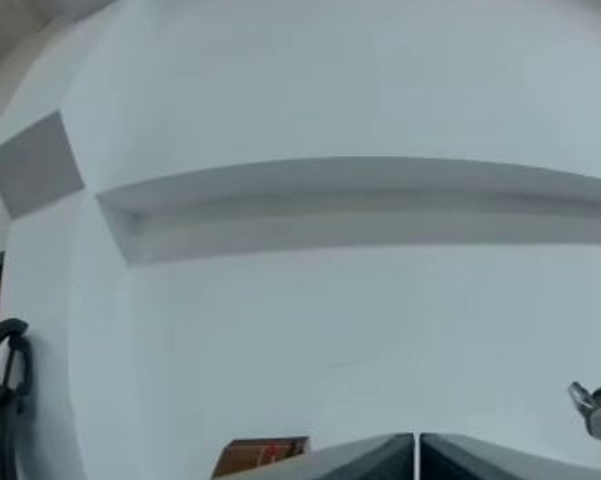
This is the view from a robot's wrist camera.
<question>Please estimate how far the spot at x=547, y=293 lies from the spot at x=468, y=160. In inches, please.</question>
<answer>Looks like 17.2 inches.</answer>
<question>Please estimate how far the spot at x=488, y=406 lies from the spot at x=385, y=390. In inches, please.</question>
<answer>Looks like 10.8 inches.</answer>
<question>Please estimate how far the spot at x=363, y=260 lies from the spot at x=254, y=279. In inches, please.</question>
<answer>Looks like 10.8 inches.</answer>
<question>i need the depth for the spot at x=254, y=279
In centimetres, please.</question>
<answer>Depth: 71.1 centimetres.</answer>
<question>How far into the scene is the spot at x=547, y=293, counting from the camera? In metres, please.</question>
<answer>Roughly 0.530 metres from the viewpoint.</answer>
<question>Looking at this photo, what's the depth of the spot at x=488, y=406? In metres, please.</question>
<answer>Roughly 0.475 metres from the viewpoint.</answer>
